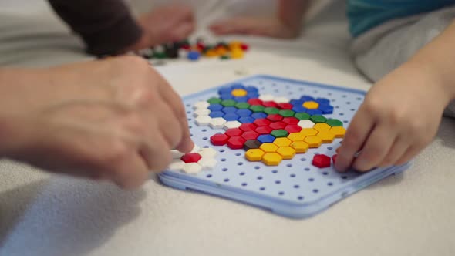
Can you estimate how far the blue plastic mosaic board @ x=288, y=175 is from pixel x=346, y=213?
About 5.8 centimeters

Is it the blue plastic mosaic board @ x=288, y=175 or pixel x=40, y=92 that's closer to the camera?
Pixel x=40, y=92

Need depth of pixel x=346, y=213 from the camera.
About 49.4 centimeters

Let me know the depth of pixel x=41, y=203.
About 51.6 centimeters

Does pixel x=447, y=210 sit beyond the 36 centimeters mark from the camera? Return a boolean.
True

